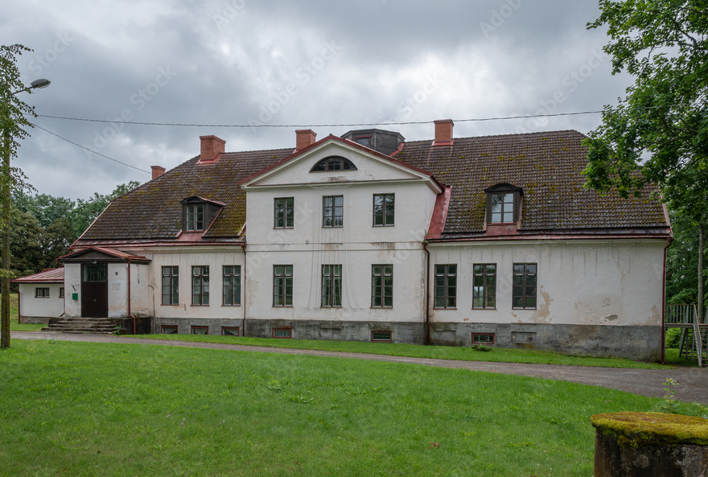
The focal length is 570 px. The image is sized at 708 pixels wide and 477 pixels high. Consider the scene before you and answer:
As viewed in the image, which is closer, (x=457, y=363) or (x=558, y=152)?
(x=457, y=363)

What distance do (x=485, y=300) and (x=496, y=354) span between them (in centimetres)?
347

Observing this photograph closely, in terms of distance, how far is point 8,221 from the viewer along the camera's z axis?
39.4ft

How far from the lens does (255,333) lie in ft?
81.9

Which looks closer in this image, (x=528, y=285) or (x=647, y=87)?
(x=647, y=87)

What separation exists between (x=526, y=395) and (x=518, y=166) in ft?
52.7

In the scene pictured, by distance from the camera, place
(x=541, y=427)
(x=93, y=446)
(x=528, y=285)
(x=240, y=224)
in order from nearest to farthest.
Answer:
(x=93, y=446), (x=541, y=427), (x=528, y=285), (x=240, y=224)

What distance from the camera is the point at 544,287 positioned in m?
21.9

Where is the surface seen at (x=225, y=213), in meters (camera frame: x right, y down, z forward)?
(-6.10, -1.18, 27.07)

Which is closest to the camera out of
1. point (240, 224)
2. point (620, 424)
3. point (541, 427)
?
point (620, 424)

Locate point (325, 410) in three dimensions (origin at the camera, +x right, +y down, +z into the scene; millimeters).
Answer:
(-461, 2773, 9136)

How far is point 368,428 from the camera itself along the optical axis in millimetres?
8292

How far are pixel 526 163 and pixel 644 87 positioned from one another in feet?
33.2

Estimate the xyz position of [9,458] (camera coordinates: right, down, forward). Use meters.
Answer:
(-4.08, 2.60, 6.62)

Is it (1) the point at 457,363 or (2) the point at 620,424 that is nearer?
(2) the point at 620,424

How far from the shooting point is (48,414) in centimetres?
828

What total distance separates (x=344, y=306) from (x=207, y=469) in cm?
1760

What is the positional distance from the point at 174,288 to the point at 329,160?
31.0 feet

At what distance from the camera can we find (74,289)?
25766 mm

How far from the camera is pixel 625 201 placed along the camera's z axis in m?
21.9

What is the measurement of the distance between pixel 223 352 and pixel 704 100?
46.3 ft

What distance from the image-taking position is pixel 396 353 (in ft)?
63.4

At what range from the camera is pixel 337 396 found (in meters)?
10.0
